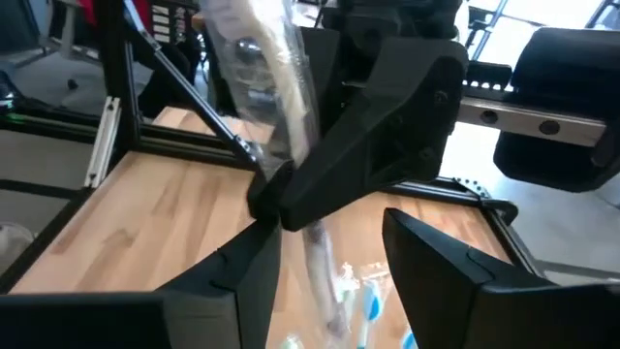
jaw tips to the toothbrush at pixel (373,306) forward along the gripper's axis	90mm.
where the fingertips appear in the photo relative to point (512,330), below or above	Above.
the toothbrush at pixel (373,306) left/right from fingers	Right 38mm.
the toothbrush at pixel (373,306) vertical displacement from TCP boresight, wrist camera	Down 122mm.
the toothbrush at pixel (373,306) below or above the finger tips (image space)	Below.
